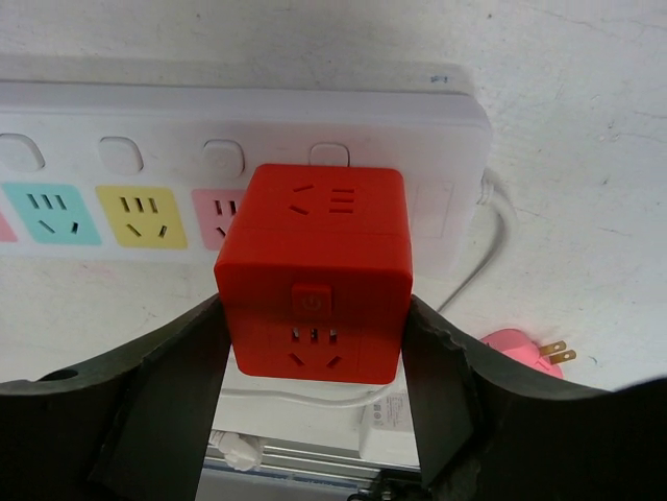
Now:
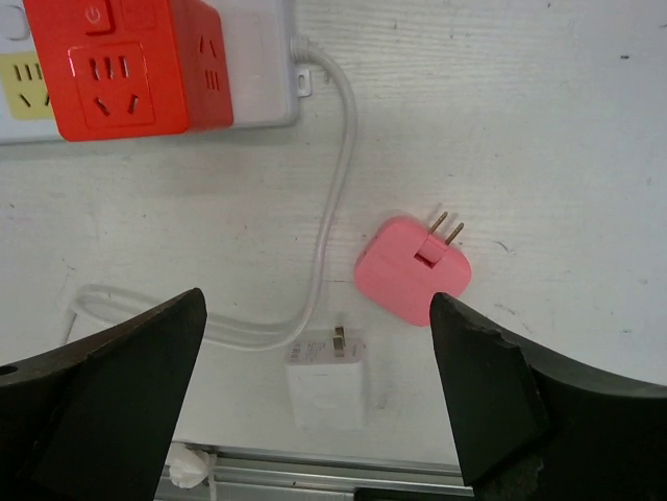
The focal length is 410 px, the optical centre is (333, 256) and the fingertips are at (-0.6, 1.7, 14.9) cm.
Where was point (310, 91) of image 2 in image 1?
[472, 225]
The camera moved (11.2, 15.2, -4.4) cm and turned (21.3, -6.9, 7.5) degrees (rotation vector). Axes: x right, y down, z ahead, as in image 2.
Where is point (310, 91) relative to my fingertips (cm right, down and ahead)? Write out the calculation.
In image 1: (472, 225)
Lens distortion: small
Without the rotation = (472, 225) rotated by (-21.3, 6.9, -7.5) degrees = (541, 360)
Shift in y = 360 - 91 = 269 px
Pixels from centre = 360 - 256 = 104 px
Depth = (focal length · move down - pixels from centre · move ahead) / shift = (410 · 15.2 - 104 · (-4.4)) / 269 = (6232 - (-457.6)) / 269 = 6689.6 / 269 = 24.9 cm
Right of the camera = (x - centre x) · depth / focal length = (310 - 333) · 24.9 / 410 = -1.4 cm
Down from the camera = (y - centre y) · depth / focal length = (91 - 256) · 24.9 / 410 = -10.0 cm
Offset = (right, down, depth) - fingertips = (-1.4, -10.0, 24.9) - (-0.6, 1.7, 14.9) = (-0.8, -11.7, 10.0) cm
Between the fingers? no
